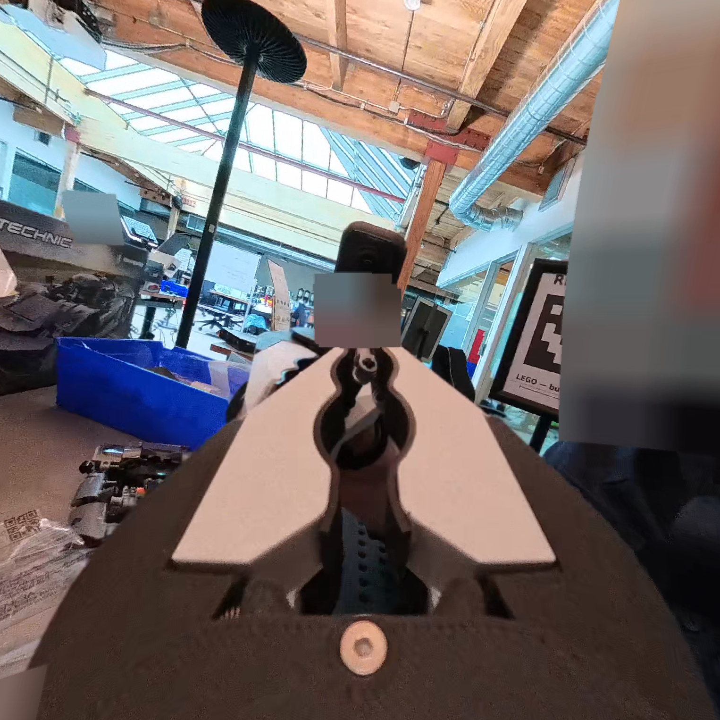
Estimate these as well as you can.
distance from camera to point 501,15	2.67 m.
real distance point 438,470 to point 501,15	3.58 m.
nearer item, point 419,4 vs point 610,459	Point 610,459.
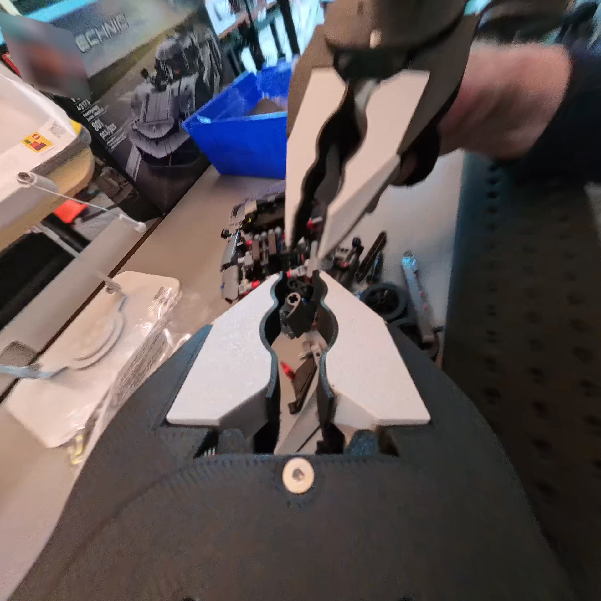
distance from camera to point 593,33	0.35 m.
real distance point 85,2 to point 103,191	0.25 m.
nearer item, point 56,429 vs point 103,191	Point 56,429.
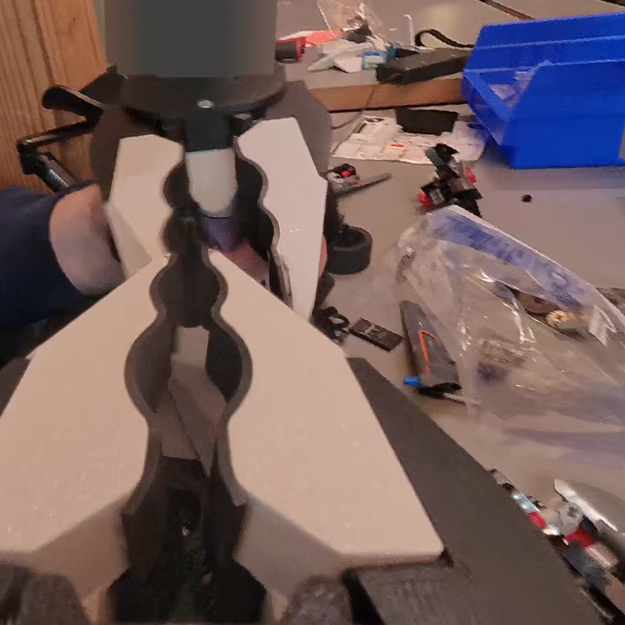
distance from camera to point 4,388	0.08 m.
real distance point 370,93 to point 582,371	0.54 m.
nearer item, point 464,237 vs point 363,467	Point 363,467.
